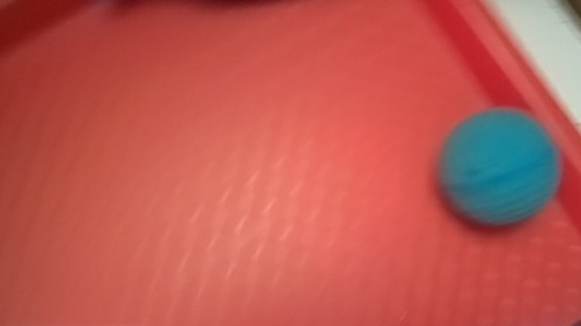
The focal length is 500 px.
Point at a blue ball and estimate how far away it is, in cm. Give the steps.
Position in the image: (500, 158)
Edges: (448, 201), (547, 135)
Size in the image = √((547 - 448)² + (201 - 135)²) = 119 px
Actual size ≈ 4.1 cm
Depth = focal length · actual size / size in the image = 500 · 4.1 / 119 = 17.2 cm
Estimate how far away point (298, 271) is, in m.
0.18
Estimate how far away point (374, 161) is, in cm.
19.5
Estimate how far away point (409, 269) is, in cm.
18.8
